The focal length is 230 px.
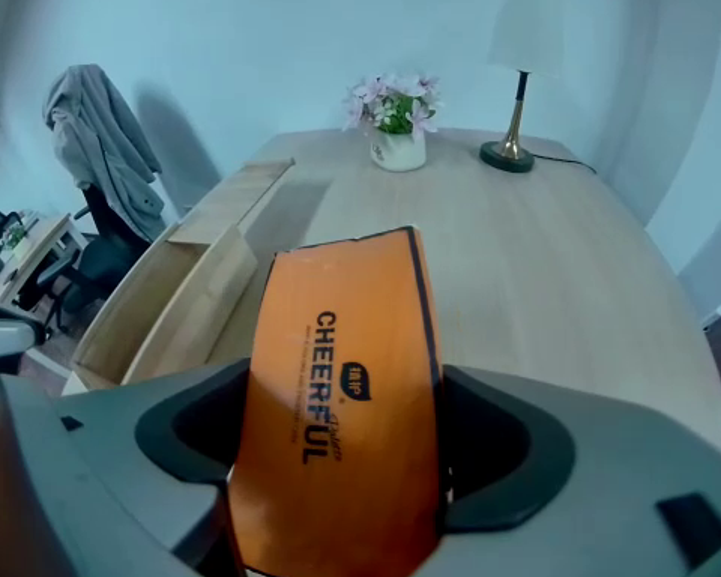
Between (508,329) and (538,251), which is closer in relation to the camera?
(508,329)

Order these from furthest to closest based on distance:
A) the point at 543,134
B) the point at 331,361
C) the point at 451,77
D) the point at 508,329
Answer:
the point at 543,134 > the point at 451,77 > the point at 508,329 > the point at 331,361

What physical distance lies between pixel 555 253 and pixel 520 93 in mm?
343

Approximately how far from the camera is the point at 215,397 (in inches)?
3.13

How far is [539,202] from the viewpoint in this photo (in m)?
0.343

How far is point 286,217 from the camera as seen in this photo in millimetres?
366

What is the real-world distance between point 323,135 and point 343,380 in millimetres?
721

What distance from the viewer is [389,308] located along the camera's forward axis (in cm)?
10.9

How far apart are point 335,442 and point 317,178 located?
0.466 metres

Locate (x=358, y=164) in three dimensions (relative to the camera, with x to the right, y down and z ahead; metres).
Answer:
(-0.004, -0.277, 0.459)

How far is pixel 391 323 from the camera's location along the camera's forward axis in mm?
107

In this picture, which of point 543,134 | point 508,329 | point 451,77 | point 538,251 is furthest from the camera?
point 543,134

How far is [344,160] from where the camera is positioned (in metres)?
0.478

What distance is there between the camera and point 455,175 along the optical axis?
40.7 cm

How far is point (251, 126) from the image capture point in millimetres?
656

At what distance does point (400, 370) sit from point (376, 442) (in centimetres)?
3.2

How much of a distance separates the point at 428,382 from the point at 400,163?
1.417 feet

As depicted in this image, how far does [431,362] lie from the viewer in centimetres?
9.9

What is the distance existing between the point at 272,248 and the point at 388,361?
0.280 meters

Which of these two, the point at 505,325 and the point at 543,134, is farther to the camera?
the point at 543,134

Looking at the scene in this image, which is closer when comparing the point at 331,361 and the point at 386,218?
the point at 331,361

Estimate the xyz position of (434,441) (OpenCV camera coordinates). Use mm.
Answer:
(31, 65, 86)

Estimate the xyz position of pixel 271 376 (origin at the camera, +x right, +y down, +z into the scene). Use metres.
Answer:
(-0.043, 0.043, 0.104)
